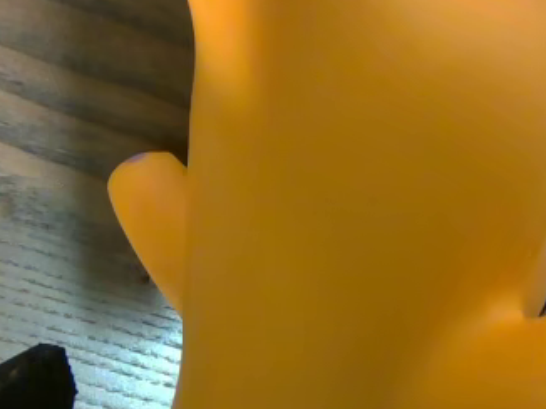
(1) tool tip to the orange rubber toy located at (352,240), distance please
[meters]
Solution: Distance is 0.035 m.
